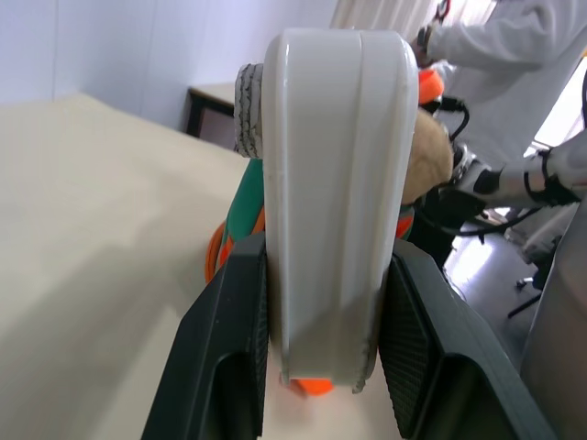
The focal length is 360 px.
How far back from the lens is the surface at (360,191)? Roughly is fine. 7cm.
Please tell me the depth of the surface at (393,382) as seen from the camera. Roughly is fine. 7cm.
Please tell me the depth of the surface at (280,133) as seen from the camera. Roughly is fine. 7cm.
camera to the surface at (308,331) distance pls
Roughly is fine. 8cm.
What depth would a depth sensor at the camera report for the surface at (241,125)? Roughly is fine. 8cm.
